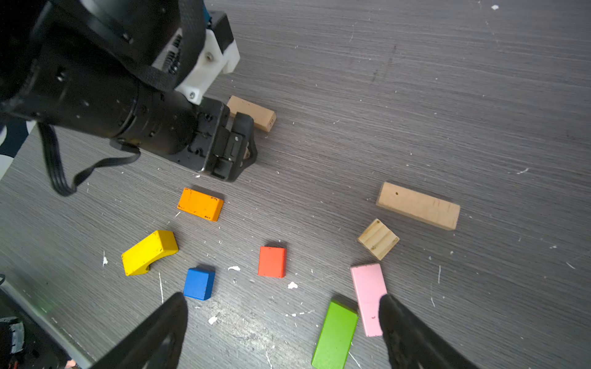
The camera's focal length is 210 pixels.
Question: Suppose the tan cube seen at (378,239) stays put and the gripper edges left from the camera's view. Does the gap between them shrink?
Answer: no

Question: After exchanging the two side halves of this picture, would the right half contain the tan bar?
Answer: no

